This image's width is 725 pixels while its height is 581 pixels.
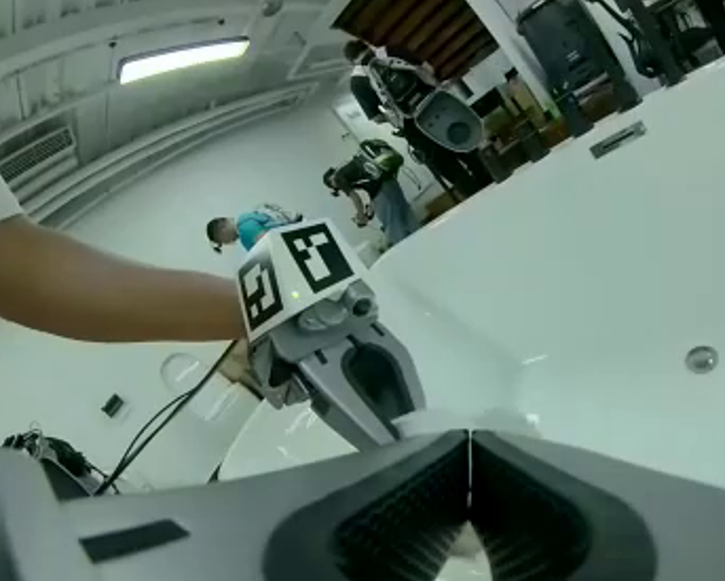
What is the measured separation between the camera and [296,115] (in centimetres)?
410.7

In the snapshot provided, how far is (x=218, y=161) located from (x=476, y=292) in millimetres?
3452

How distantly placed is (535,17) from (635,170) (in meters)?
2.890

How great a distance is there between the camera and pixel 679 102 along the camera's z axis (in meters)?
0.299

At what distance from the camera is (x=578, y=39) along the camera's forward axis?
1.889 metres

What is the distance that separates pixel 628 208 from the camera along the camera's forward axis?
1.425 ft

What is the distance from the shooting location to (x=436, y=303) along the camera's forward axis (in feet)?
2.823

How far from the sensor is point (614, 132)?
1.316 ft

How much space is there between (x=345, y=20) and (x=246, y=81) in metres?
1.308

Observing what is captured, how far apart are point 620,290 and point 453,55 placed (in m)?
4.626

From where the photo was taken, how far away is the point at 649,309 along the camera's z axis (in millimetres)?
474

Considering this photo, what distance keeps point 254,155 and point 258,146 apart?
0.143 metres

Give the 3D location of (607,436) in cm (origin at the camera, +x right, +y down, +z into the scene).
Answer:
(43.8, 29.4, 45.9)

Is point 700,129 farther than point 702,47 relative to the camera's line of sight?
No

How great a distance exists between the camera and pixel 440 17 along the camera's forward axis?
3130 millimetres

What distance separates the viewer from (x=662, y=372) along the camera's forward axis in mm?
430

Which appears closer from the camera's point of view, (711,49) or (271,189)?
(711,49)

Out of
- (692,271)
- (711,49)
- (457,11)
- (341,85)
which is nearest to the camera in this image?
(692,271)

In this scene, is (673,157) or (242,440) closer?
(673,157)

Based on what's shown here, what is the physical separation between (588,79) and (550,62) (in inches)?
15.63

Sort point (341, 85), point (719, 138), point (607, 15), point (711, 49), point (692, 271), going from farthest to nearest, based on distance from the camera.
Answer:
1. point (341, 85)
2. point (607, 15)
3. point (711, 49)
4. point (692, 271)
5. point (719, 138)

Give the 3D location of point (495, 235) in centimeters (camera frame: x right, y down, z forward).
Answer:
(28.8, -12.2, 65.7)

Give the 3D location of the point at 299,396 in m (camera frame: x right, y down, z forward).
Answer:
(-0.059, 0.093, 0.296)
